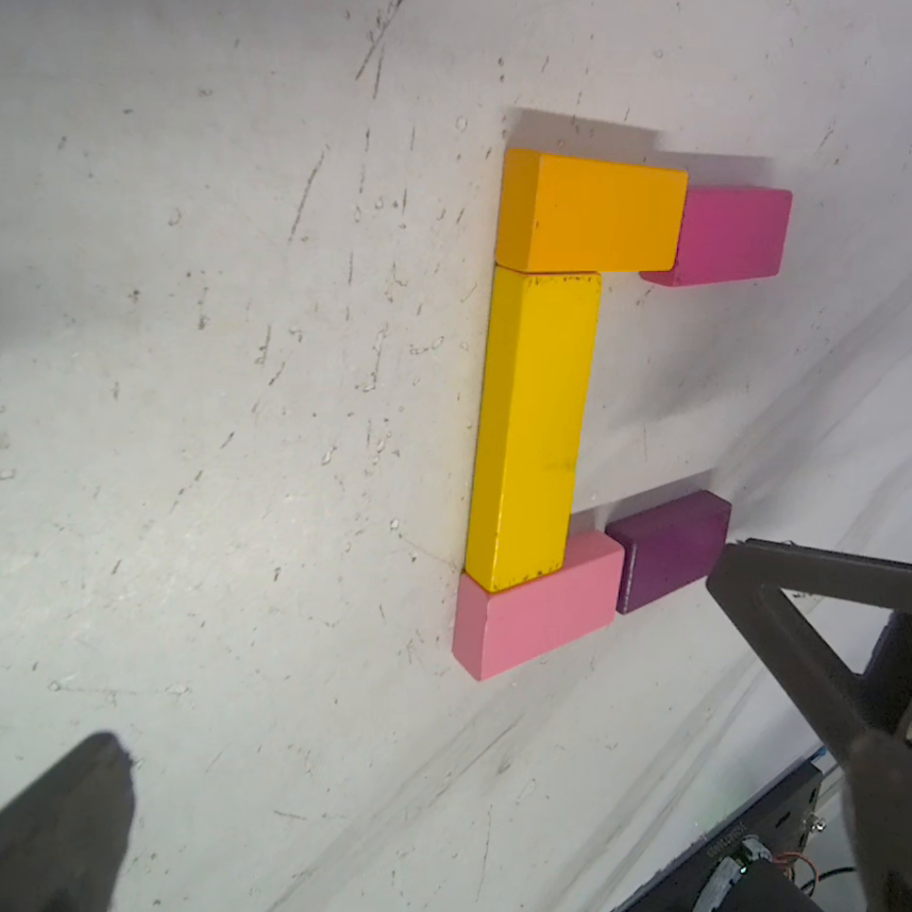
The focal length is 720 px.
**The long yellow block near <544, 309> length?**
In the real world, the longest dimension of the long yellow block near <544, 309> is about 90 mm.

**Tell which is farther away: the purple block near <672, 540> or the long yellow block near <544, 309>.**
For the purple block near <672, 540> versus the long yellow block near <544, 309>, the deeper object is the purple block.

